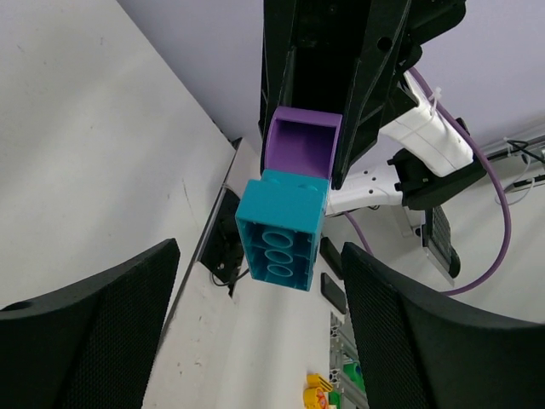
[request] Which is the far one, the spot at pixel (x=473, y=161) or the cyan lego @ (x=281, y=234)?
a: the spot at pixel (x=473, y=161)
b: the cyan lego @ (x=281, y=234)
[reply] a
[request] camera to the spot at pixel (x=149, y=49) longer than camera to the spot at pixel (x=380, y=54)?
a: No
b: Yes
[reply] b
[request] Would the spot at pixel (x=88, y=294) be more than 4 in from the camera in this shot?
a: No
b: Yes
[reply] a
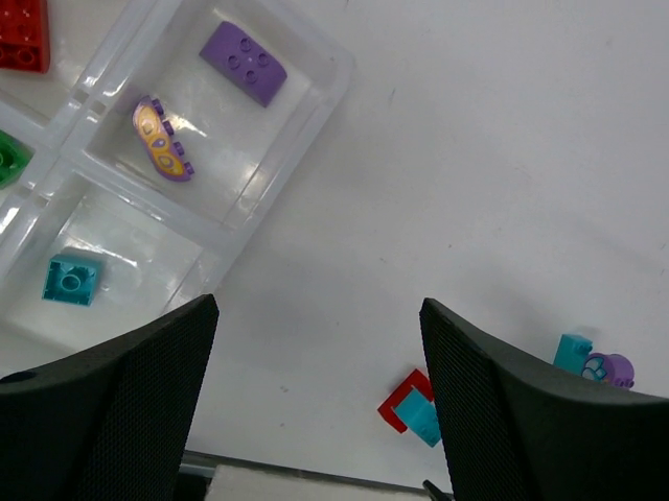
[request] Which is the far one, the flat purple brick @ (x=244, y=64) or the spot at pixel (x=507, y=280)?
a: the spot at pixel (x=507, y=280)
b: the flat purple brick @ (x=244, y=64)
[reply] a
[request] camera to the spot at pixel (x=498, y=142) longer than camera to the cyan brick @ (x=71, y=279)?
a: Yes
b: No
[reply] a
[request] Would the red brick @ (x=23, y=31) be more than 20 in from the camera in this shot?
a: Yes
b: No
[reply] b
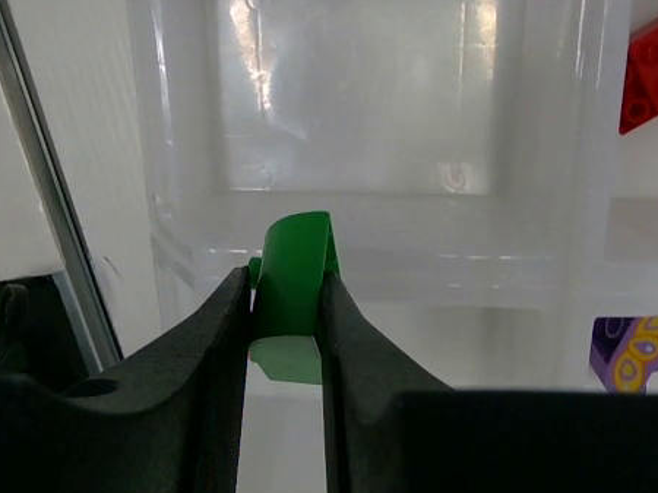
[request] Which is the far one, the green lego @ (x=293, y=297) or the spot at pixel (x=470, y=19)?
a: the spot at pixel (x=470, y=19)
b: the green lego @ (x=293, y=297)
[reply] a
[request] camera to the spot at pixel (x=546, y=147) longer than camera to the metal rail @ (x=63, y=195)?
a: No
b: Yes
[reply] a
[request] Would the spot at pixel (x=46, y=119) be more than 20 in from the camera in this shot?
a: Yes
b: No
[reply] b
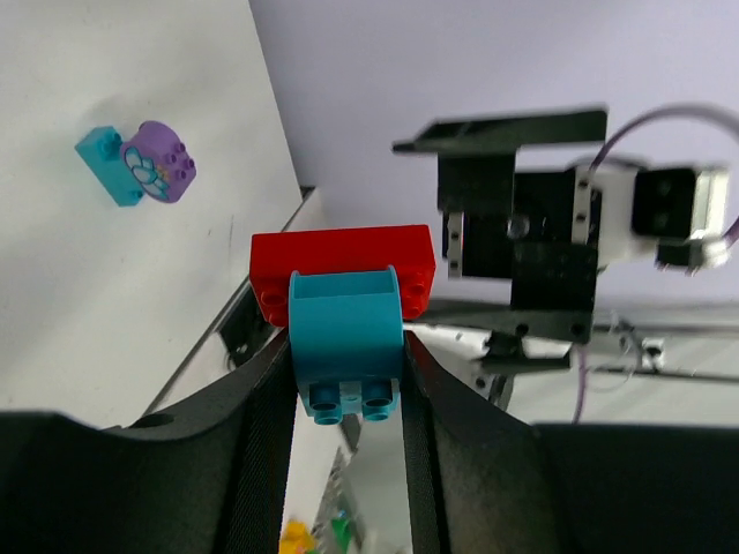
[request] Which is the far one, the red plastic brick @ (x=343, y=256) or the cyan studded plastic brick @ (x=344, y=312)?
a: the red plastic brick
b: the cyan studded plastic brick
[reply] a
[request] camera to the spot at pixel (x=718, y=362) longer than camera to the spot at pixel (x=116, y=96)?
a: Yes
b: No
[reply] a
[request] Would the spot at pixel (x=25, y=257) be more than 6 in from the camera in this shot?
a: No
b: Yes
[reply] b
